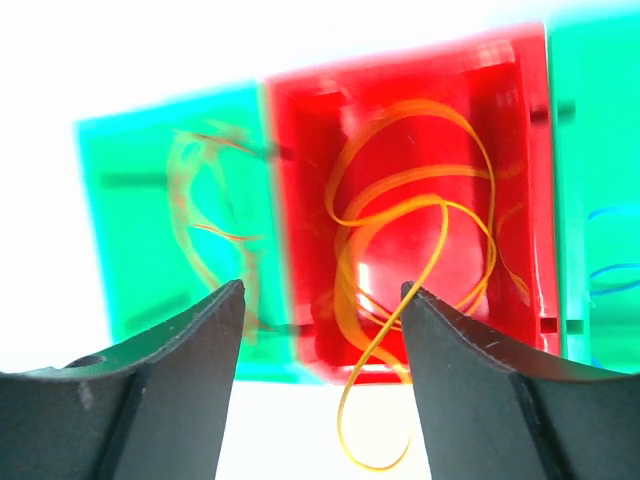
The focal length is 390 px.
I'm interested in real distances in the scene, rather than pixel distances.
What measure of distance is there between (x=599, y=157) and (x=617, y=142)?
0.011 m

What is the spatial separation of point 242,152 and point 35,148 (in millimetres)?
197

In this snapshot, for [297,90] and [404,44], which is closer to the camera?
[297,90]

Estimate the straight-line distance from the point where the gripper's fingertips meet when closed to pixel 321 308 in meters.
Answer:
0.073

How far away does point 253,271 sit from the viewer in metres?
0.281

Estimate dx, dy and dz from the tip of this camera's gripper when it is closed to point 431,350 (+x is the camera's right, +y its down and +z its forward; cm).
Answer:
(3.0, 1.3, -4.3)

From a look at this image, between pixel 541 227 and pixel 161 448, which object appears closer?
pixel 161 448

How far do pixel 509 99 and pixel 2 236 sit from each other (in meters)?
0.420

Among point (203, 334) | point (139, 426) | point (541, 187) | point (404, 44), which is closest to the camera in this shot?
point (139, 426)

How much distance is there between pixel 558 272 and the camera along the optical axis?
0.168 m

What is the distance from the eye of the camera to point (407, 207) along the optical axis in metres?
0.253

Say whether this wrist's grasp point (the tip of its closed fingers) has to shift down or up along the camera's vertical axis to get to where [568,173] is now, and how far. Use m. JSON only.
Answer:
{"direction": "up", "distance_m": 0.045}

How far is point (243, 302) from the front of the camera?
5.71 inches

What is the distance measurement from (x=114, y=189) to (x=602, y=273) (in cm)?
29.3

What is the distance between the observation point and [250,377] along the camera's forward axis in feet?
0.849

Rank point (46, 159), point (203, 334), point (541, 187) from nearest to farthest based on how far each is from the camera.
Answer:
point (203, 334), point (541, 187), point (46, 159)

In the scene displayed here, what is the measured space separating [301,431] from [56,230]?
0.267 metres

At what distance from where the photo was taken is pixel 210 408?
0.345ft

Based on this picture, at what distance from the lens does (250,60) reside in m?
0.269

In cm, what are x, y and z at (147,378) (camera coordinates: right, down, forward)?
(-3.1, 2.4, 6.8)

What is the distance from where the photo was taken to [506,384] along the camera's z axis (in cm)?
6.2

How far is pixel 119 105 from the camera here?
300 millimetres

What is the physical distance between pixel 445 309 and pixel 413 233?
0.494 feet

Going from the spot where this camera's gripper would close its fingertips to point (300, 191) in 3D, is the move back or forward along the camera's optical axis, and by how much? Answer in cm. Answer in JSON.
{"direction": "forward", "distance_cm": 5.2}

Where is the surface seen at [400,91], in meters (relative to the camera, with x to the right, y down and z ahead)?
(0.040, -0.079, 0.204)

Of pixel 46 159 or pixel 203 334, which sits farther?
pixel 46 159

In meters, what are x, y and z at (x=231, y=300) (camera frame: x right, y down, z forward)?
(-0.030, 0.019, 0.127)
